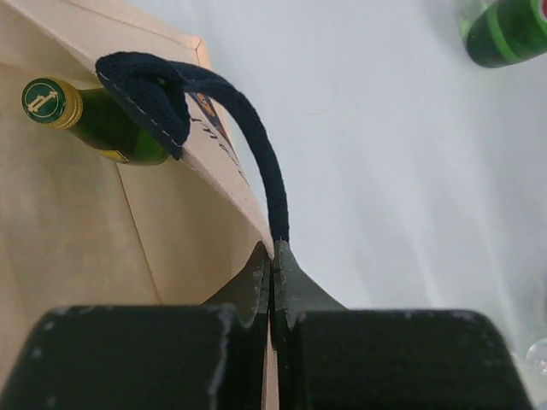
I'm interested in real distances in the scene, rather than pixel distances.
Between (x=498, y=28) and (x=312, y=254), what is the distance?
0.948 feet

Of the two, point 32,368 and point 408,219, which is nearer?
point 32,368

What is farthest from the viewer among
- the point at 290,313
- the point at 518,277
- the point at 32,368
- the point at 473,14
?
the point at 518,277

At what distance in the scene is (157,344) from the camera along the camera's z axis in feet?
0.10

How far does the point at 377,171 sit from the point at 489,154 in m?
0.13

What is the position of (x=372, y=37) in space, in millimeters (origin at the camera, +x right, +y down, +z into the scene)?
(105, -186, 362)

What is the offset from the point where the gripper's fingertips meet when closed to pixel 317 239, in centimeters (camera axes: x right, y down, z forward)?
(4.9, 1.9, 23.6)

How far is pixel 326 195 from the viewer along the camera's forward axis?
38.0cm

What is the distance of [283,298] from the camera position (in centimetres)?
8.5

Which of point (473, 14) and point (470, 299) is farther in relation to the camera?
point (470, 299)

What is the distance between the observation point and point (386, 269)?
39.0 centimetres

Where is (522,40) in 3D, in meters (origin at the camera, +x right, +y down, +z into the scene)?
(0.221, -0.150, 0.297)

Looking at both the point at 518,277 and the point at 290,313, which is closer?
the point at 290,313

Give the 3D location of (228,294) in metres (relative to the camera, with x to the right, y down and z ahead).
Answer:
(-0.013, 0.023, 0.088)

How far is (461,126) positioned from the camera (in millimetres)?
373

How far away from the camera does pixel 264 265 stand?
0.369 feet

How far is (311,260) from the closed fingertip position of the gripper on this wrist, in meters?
0.25

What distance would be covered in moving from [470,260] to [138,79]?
1.341 feet

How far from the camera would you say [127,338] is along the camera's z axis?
0.106 ft

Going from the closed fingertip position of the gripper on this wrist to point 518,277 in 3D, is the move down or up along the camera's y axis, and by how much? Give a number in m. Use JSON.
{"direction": "down", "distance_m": 0.065}

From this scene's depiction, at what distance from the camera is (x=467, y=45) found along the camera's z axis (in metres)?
0.36

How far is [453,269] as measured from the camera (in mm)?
391

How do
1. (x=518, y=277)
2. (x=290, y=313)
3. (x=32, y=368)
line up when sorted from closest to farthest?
1. (x=32, y=368)
2. (x=290, y=313)
3. (x=518, y=277)

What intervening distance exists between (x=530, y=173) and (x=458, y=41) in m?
0.17

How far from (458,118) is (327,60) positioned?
16.1cm

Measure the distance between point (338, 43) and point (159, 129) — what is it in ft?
1.05

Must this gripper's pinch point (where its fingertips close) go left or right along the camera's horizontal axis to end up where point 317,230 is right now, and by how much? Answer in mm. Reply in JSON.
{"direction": "right", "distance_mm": 49}
